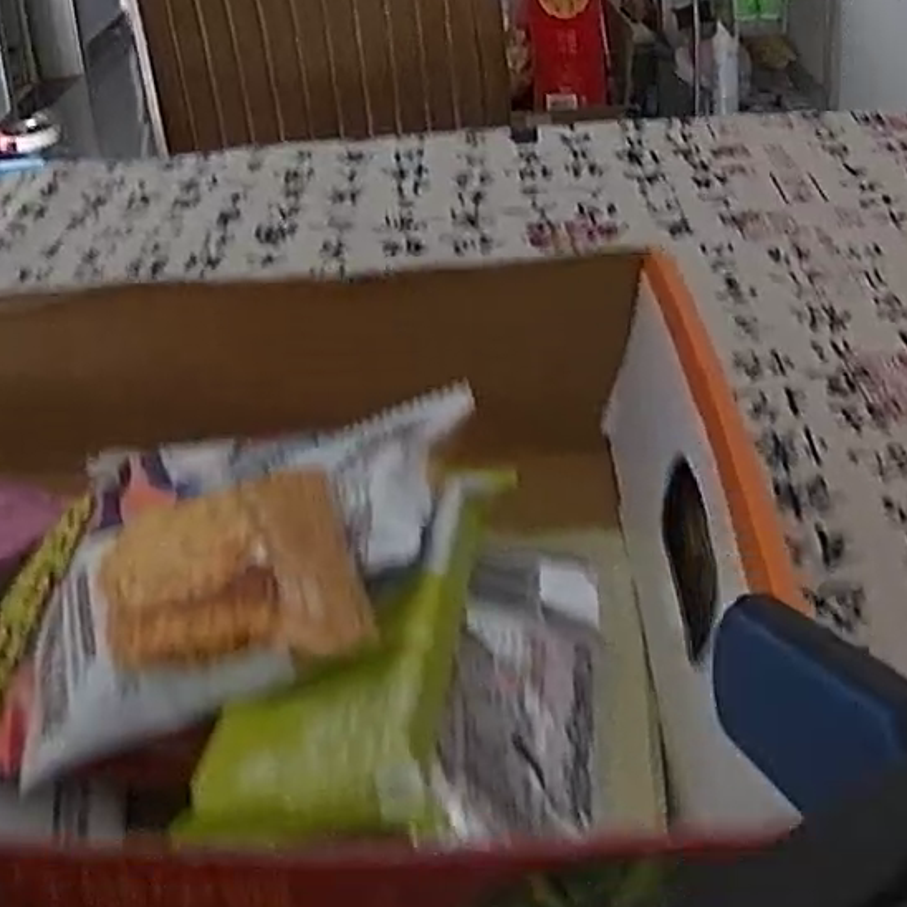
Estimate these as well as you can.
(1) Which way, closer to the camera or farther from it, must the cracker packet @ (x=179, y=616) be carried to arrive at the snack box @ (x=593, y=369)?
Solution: Farther.
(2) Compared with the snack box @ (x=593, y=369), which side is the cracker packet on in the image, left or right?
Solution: Left.
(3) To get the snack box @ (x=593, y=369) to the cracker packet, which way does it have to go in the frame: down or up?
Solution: Down.
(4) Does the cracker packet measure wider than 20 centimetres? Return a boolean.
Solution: False
